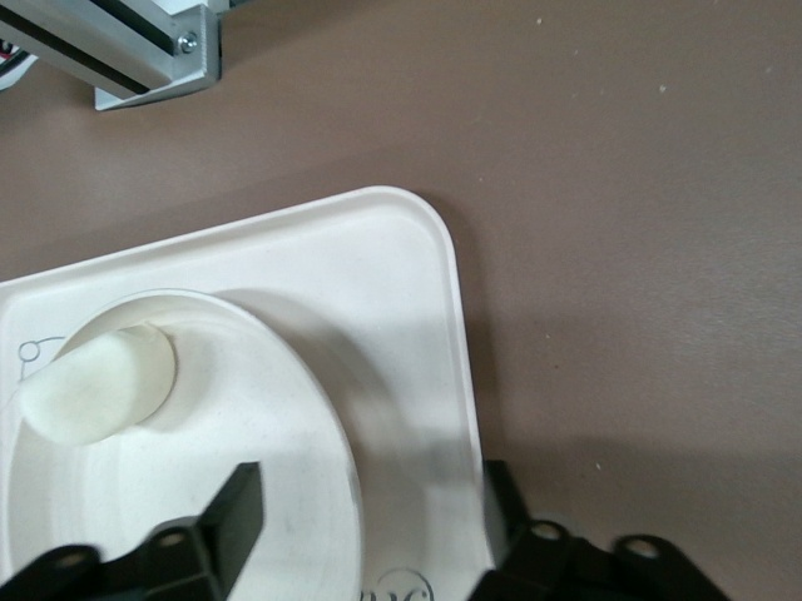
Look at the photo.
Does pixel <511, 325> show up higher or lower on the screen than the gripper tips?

Higher

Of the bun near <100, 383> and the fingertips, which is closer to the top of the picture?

The bun near <100, 383>

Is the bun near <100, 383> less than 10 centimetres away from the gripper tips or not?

No

